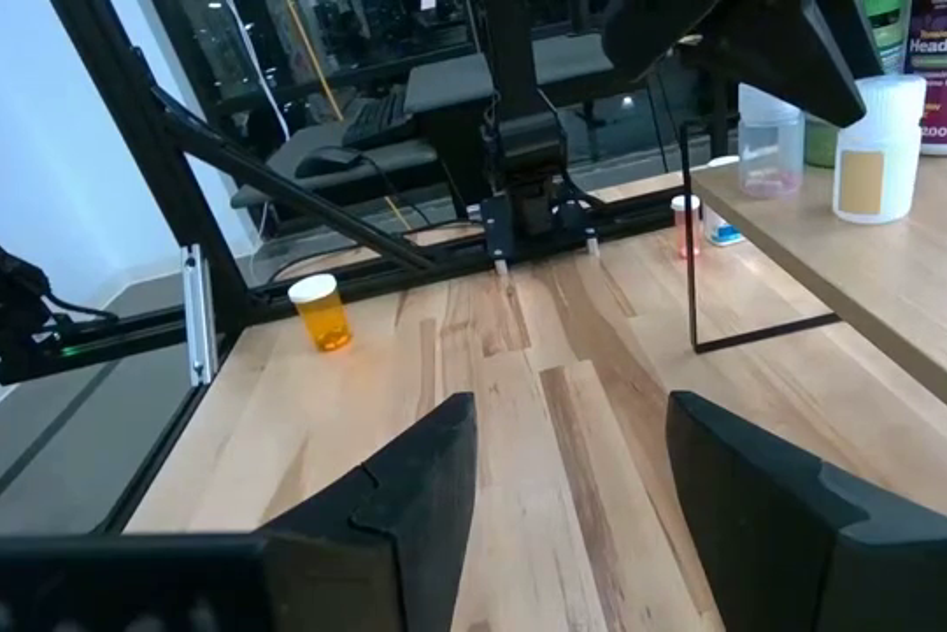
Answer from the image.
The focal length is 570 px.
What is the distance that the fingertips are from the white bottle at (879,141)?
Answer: 0.222 meters
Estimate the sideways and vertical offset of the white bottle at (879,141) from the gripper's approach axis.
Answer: right 0.144 meters / up 0.042 meters
